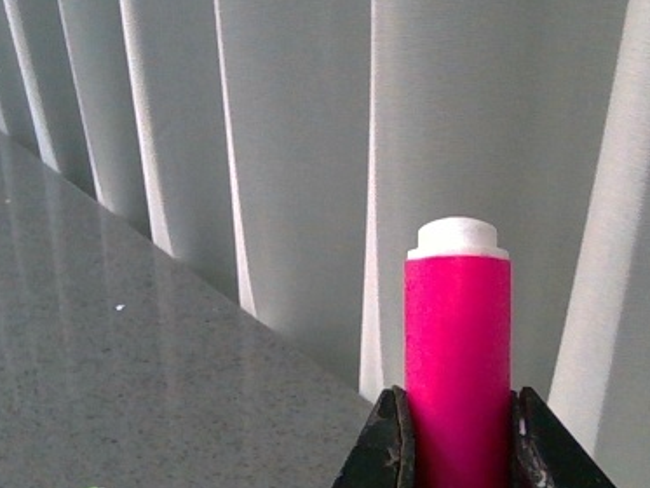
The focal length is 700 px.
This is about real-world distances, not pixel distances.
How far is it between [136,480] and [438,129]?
260mm

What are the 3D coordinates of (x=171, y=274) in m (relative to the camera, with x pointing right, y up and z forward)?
(-0.137, -0.028, 0.638)

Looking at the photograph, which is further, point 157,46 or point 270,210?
point 157,46

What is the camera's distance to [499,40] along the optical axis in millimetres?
320

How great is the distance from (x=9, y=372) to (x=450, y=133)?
358mm

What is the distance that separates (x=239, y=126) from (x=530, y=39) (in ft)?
0.726

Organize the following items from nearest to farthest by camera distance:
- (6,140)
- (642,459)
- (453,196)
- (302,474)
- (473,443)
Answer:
1. (473,443)
2. (642,459)
3. (453,196)
4. (302,474)
5. (6,140)

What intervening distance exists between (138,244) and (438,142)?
0.427 m

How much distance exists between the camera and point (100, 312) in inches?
22.77

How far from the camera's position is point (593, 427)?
0.305 m

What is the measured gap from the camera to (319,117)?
446 millimetres

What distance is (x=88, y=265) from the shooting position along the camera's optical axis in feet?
2.161

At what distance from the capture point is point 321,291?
1.677 ft

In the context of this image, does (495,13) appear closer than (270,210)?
Yes

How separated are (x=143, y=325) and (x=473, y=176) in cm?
31.7

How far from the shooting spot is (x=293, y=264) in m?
0.513

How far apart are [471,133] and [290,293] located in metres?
0.228

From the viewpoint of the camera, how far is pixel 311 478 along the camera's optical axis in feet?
1.337

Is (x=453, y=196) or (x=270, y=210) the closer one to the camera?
(x=453, y=196)

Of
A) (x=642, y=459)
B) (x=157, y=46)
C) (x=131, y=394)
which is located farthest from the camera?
(x=157, y=46)

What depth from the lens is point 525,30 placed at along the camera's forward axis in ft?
1.042

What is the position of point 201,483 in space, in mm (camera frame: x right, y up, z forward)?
(-71, -138, 403)

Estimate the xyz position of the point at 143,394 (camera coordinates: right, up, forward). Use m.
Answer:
(-0.122, -0.102, 0.478)
